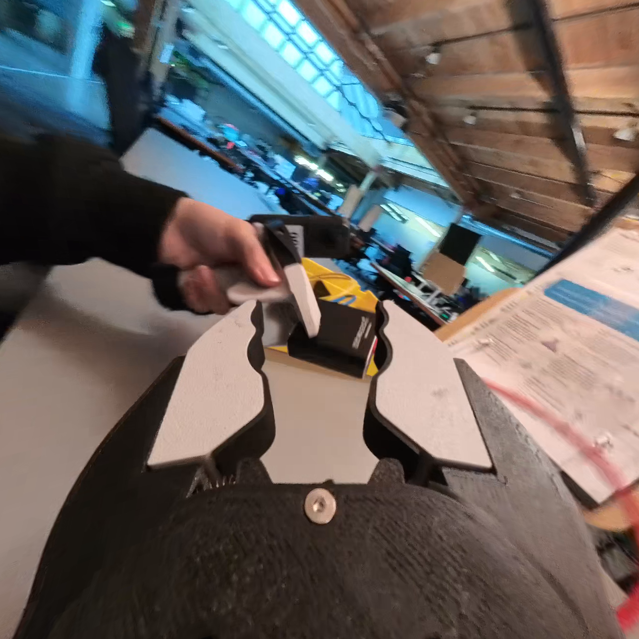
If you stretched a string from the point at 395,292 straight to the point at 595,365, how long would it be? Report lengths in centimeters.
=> 210.5 centimetres
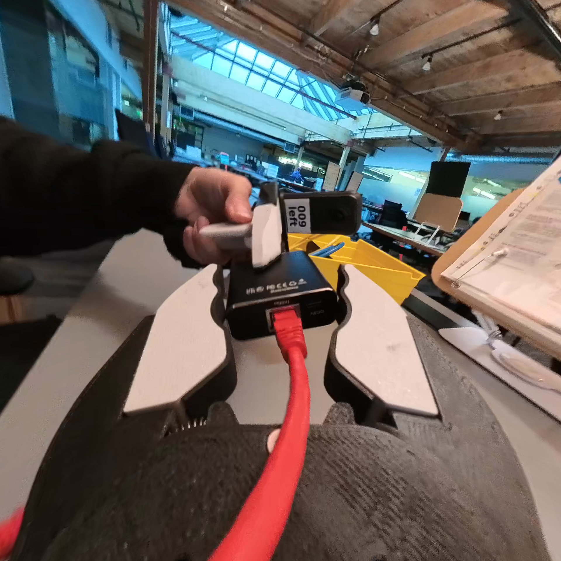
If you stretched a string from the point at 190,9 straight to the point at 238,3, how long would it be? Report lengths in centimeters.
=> 74.8 centimetres
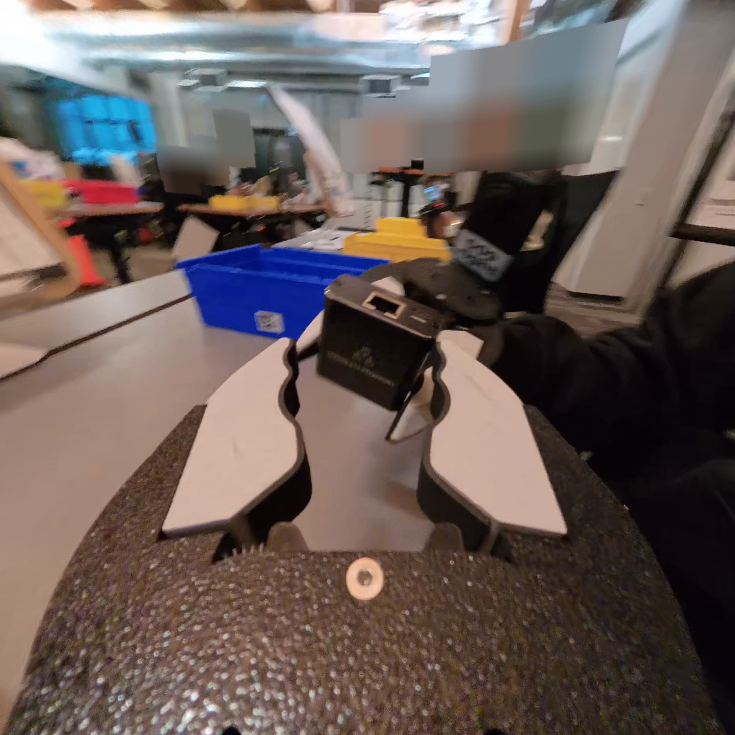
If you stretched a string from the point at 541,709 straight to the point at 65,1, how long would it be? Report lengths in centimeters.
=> 800.3 centimetres
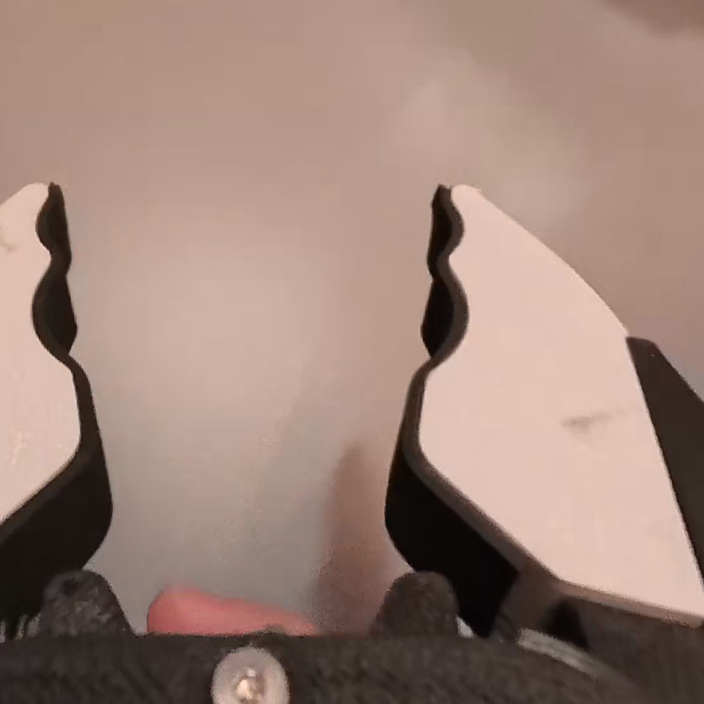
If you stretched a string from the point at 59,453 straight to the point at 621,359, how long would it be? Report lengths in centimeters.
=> 7.0 centimetres
